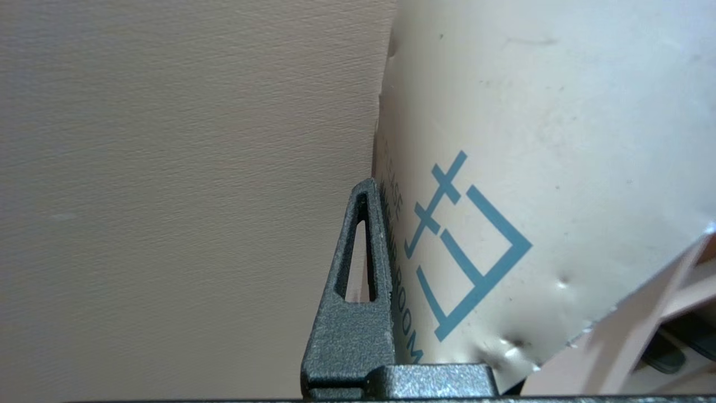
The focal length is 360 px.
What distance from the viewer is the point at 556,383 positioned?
0.34m

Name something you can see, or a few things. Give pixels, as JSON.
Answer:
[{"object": "sign", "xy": [503, 112]}]

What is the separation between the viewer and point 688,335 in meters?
0.95
